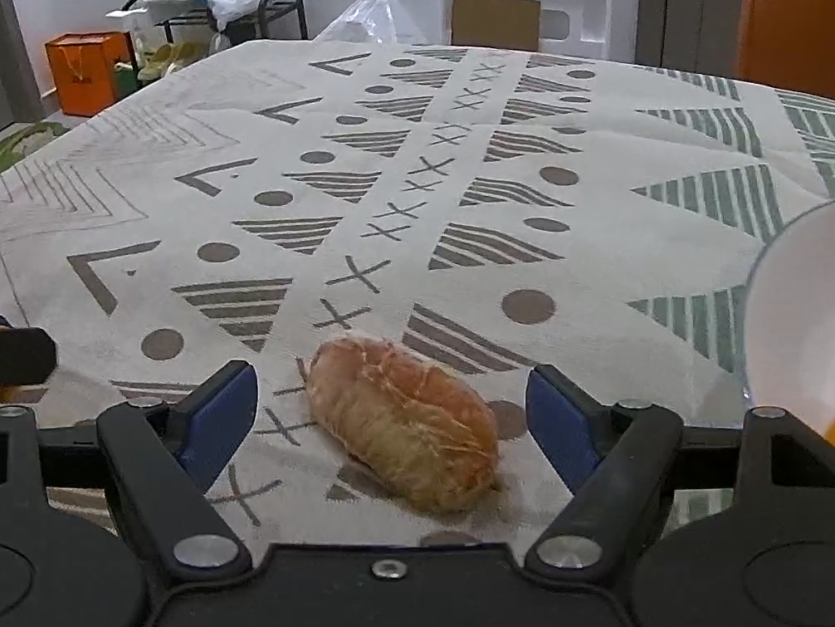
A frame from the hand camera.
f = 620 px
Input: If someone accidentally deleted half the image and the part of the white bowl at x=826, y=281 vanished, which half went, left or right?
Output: right
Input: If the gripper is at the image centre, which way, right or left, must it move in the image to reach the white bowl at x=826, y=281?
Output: right
